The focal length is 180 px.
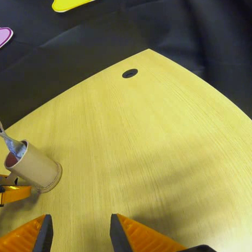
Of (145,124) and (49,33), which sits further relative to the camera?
(49,33)

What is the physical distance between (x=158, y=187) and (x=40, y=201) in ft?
0.797

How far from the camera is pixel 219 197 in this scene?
18.7 cm

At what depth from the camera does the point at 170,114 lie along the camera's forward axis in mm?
327

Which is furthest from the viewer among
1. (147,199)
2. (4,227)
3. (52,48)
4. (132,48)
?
(132,48)

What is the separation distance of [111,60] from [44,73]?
247 mm

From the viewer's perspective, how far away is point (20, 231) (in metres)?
0.092

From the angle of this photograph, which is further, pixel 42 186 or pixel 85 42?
pixel 85 42

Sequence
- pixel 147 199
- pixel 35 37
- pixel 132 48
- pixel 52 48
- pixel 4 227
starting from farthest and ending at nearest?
pixel 132 48 > pixel 52 48 > pixel 35 37 > pixel 4 227 > pixel 147 199

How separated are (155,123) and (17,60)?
48.8 centimetres

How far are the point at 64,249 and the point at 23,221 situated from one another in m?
0.142

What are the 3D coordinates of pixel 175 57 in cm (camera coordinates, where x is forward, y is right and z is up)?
(60.6, 20.7, 29.6)

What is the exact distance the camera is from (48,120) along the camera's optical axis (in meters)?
0.524

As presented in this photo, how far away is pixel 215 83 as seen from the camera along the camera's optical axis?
54.9 centimetres

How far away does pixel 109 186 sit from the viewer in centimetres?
27.0

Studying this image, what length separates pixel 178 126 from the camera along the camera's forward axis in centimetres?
30.0

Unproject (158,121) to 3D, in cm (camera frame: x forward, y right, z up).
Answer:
(32.8, 6.4, 1.1)

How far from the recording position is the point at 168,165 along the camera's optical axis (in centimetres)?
25.4

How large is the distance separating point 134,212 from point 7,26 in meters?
0.624

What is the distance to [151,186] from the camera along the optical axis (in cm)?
24.1

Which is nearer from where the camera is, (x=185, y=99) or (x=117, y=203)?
(x=117, y=203)

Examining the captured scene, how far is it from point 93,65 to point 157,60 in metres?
0.230

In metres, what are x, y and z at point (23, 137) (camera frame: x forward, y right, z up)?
(0.531, -0.357, -0.041)
